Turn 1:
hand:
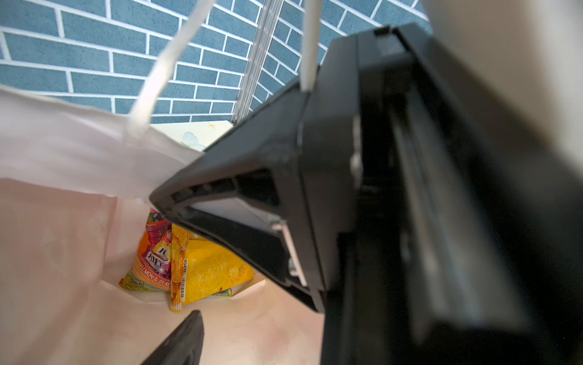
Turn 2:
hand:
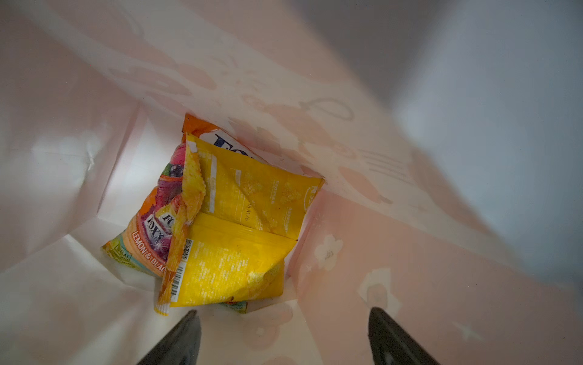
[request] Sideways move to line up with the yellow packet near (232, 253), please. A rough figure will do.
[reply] 2 inches left
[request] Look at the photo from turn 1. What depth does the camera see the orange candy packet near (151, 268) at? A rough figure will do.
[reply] 8 inches
